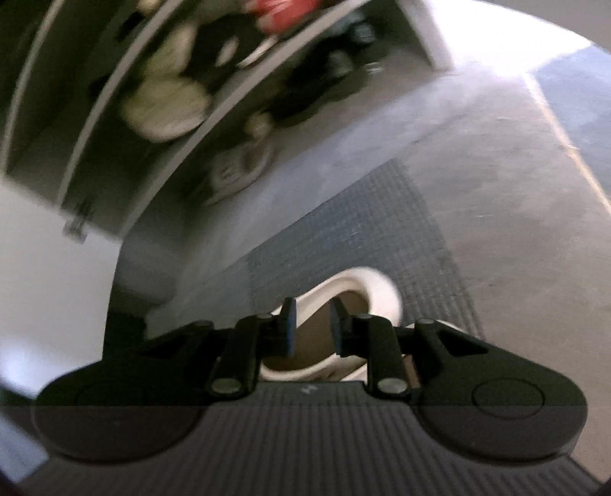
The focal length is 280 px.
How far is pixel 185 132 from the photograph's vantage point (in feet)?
1.312

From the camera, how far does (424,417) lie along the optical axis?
0.045 m

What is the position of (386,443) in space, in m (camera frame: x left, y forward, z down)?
(-0.014, 0.040, 0.035)

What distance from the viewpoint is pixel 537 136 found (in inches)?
11.46

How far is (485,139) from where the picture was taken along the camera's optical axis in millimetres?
351

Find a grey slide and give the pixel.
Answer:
(237, 171)

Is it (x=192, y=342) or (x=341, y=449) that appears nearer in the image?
(x=341, y=449)

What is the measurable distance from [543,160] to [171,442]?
45.0cm

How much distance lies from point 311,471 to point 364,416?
0.017 meters

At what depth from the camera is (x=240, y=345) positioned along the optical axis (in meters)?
0.075

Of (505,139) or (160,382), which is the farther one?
(505,139)

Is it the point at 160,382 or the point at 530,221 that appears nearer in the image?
the point at 160,382

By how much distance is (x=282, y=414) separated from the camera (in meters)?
0.049

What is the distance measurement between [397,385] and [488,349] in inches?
1.25

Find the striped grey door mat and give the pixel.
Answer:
[382, 229]

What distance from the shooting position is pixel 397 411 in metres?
0.048

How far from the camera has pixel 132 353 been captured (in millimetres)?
64

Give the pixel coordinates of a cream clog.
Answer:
[375, 291]

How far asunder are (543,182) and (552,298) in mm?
153

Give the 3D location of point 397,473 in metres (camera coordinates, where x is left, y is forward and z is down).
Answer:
(-0.014, 0.033, 0.036)
